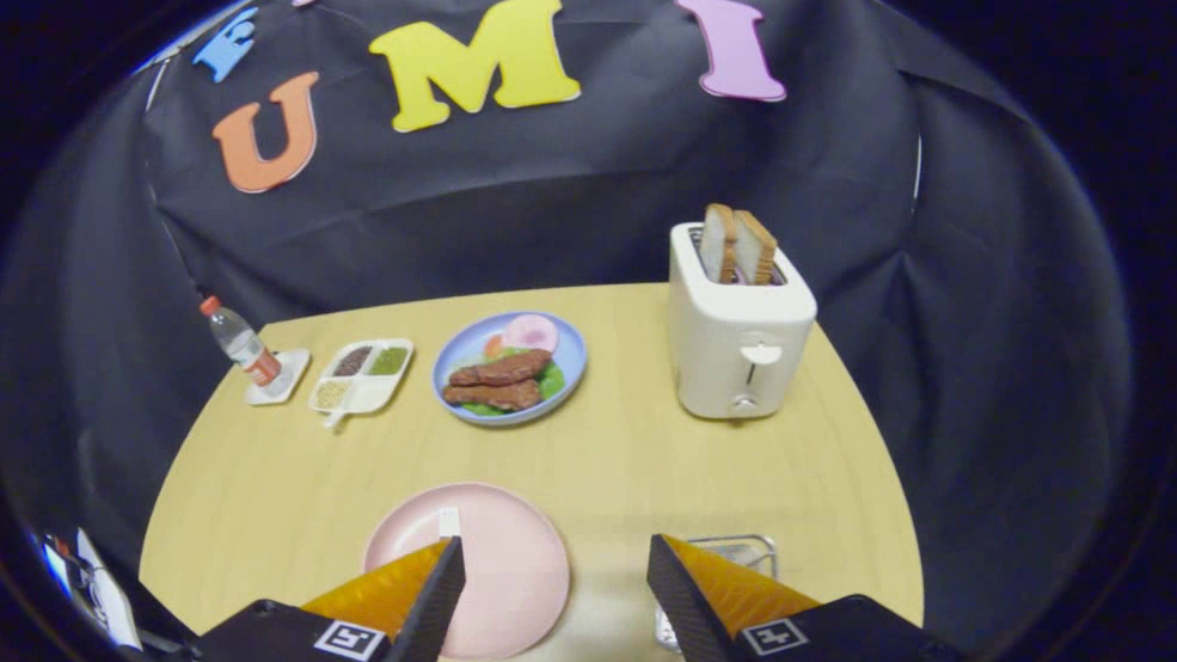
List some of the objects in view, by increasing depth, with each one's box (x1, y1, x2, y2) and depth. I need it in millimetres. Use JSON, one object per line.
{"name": "pink plate", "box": [363, 483, 570, 660], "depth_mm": 294}
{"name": "white toaster", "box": [668, 222, 817, 419], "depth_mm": 322}
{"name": "bread slice", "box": [734, 210, 777, 286], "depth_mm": 340}
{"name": "bread slice", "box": [699, 203, 737, 283], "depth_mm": 355}
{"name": "grilled meat", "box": [443, 379, 542, 411], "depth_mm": 436}
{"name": "grilled meat", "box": [449, 349, 551, 387], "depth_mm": 460}
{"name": "white divided dish", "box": [309, 338, 415, 415], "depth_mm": 492}
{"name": "blue plate", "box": [431, 311, 587, 427], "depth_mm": 539}
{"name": "white coaster", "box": [245, 348, 311, 405], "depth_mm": 566}

